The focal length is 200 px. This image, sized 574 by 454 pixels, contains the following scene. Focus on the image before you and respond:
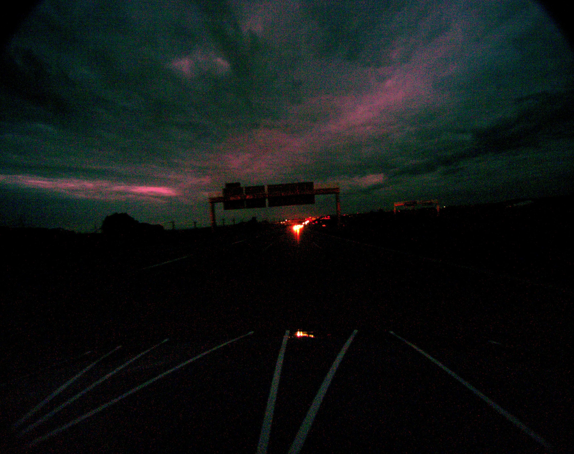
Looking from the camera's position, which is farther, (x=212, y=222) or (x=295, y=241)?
(x=212, y=222)

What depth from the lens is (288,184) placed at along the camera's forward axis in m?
35.7

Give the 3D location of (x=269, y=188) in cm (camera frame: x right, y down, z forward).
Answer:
(-362, -790, 3922)

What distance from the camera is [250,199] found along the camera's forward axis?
3914 cm

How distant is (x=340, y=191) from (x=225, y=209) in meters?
22.5

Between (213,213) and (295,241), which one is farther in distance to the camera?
(213,213)

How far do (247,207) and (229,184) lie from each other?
5.71m

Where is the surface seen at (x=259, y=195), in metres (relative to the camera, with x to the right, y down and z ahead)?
(-5.40, -6.33, 38.19)

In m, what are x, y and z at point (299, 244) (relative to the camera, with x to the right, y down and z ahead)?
(1.06, 1.38, 18.14)

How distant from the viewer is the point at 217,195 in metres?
39.9

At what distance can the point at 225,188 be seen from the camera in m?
39.8

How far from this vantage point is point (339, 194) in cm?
3725

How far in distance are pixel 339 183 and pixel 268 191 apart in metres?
13.4

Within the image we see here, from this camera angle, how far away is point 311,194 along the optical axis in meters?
37.5

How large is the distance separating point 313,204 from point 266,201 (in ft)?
30.5

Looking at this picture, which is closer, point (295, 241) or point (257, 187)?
point (295, 241)

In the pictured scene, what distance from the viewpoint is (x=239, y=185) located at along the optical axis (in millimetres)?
39664

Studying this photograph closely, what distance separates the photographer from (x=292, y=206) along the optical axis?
42.4 metres

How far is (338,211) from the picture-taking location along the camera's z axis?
122 ft

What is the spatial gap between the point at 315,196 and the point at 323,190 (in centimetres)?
220

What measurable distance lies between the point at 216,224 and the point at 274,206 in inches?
469
